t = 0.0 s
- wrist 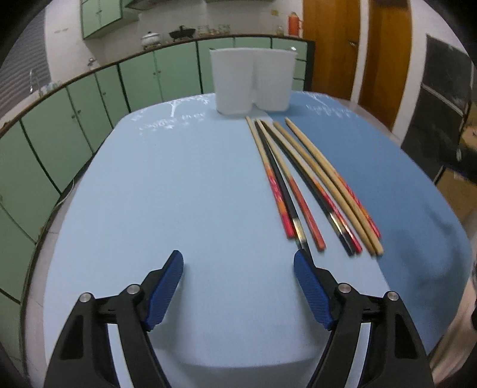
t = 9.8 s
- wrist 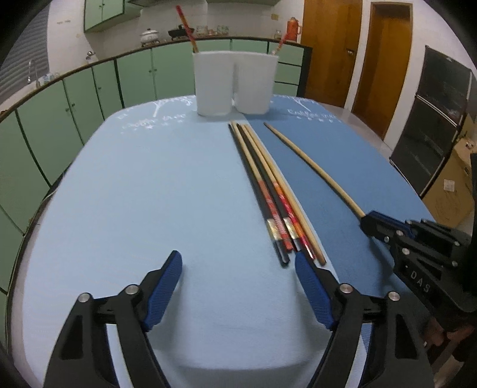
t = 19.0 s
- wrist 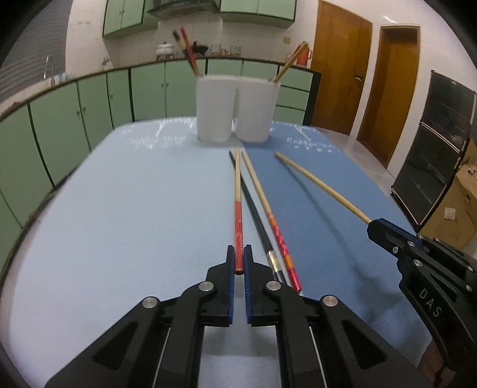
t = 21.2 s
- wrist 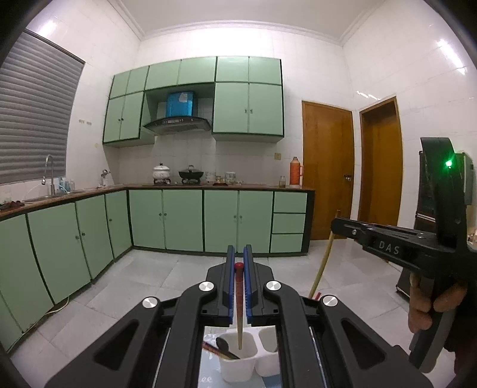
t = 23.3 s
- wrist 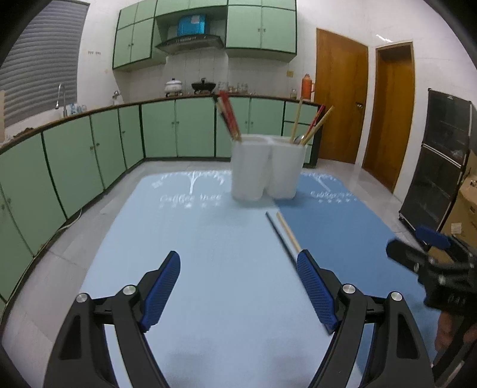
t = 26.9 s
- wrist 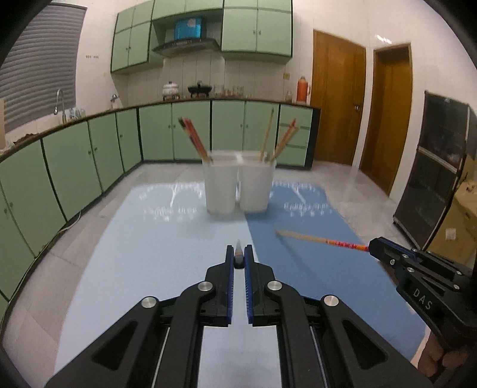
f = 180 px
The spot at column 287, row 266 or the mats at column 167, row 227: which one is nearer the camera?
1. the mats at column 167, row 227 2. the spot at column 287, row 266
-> 2. the spot at column 287, row 266
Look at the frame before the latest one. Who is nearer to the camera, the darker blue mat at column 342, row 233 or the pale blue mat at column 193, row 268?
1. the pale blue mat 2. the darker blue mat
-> 1. the pale blue mat
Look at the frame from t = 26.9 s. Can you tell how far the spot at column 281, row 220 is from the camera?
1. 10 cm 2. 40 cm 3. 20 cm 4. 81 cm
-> 2. 40 cm
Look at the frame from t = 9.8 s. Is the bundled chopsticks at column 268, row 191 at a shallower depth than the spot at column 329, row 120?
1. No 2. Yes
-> 2. Yes
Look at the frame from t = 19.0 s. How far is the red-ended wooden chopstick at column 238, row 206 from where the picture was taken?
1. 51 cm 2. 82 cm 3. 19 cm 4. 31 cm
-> 3. 19 cm
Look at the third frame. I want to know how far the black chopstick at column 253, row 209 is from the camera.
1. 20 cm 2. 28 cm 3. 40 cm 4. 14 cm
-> 1. 20 cm
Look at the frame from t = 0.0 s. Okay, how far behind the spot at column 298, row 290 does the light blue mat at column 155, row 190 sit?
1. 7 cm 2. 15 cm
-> 1. 7 cm
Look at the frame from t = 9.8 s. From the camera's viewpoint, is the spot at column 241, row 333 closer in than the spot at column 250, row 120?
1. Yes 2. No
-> 1. Yes
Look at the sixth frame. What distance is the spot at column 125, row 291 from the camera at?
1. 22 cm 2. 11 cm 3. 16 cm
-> 1. 22 cm
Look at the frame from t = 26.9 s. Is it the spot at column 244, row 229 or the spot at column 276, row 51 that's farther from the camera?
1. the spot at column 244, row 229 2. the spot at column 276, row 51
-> 2. the spot at column 276, row 51
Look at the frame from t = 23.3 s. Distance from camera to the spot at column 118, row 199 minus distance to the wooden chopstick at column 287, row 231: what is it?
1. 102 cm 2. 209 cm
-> 1. 102 cm
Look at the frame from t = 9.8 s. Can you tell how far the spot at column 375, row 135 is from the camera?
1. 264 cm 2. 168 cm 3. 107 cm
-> 2. 168 cm
